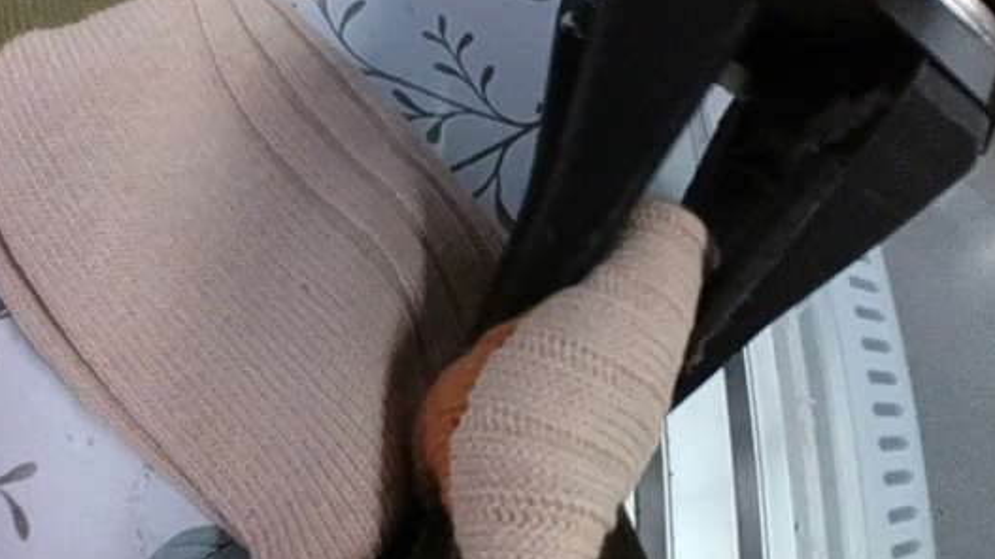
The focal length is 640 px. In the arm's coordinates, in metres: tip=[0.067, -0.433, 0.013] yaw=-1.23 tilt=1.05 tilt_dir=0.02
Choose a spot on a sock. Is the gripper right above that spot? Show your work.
Sock: at (202, 218)
Spot straight below the gripper: (528, 520)
Error right in the picture ~ -0.057 m
Error up in the picture ~ 0.046 m
Picture right, in the arm's axes = (cos(yaw), sin(yaw)) = (cos(-1.23), sin(-1.23)) = (0.334, -0.942)
Picture up, in the arm's axes = (-sin(yaw), cos(yaw)) = (0.942, 0.334)
Move = error right * picture right + error up * picture up = -0.057 * (0.334, -0.942) + 0.046 * (0.942, 0.334) = (0.024, 0.069) m
Target = tip + move = (0.067, -0.433) + (0.024, 0.069) = (0.091, -0.364) m
Length of the move = sqrt(0.024**2 + 0.069**2) = 0.073 m
Lined up (within 0.02 m)? 0.073 >= 0.02, so no
